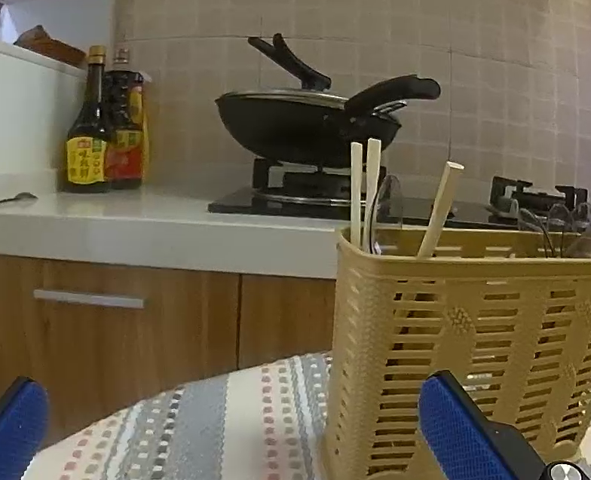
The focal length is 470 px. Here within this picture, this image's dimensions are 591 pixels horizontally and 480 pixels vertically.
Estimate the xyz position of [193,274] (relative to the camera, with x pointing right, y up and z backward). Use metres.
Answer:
(-0.108, -0.037, -0.484)

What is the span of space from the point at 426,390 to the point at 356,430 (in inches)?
5.04

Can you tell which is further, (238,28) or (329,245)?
(238,28)

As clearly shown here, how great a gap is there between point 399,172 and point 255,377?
0.780 meters

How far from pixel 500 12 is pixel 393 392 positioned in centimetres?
110.2

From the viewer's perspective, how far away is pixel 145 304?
49.2 centimetres

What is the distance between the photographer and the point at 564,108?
101.8 cm

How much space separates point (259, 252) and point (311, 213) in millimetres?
142

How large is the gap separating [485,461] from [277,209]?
0.514 m

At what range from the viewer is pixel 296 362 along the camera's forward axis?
397 millimetres

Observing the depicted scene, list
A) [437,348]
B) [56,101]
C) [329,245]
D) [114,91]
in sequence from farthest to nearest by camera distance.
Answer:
[114,91] > [56,101] > [329,245] > [437,348]

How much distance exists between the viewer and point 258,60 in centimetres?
101.0

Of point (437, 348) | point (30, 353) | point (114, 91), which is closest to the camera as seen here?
point (437, 348)

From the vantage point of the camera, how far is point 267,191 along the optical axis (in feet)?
2.464

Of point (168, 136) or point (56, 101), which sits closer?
point (56, 101)

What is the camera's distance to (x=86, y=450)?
25.2cm

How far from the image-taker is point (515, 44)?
0.993m

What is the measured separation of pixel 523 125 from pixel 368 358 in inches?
40.54

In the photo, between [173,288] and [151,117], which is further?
[151,117]

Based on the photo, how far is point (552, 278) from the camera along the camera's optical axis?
0.688ft

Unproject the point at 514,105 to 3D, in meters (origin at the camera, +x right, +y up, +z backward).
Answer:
(0.545, 0.328, -1.019)

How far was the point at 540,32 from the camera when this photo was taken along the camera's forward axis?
0.986m

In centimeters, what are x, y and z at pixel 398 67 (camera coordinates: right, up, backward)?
(24.6, 39.7, -101.0)
